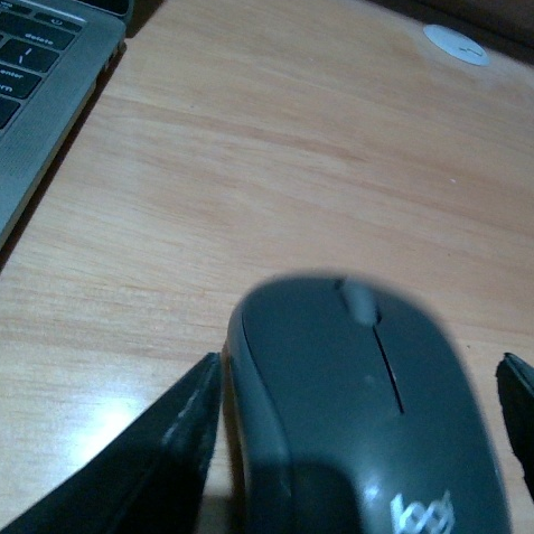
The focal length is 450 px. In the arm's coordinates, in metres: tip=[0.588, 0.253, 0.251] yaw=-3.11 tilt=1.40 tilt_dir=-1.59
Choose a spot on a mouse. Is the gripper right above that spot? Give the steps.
Mouse: at (354, 432)
Spot straight below the gripper: (354, 370)
Offset right in the image ≈ -0.002 m
Offset up in the image ≈ -0.016 m
Image right, in the arm's axes = (cos(yaw), sin(yaw)) = (cos(-3.11), sin(-3.11)) = (-1.000, -0.032)
Image up, in the arm's axes = (-sin(yaw), cos(yaw)) = (0.032, -1.000)
Move = offset right × image right + offset up × image up = -0.002 × (-1.000, -0.032) + (-0.016) × (0.032, -1.000) = (0.001, 0.016) m
Target = tip + move = (0.588, 0.253) + (0.001, 0.016) = (0.589, 0.269) m
Length of the move = √(0.001² + 0.016²) = 0.016 m
Lined up (within 0.02 m)? 0.016 < 0.02, so yes
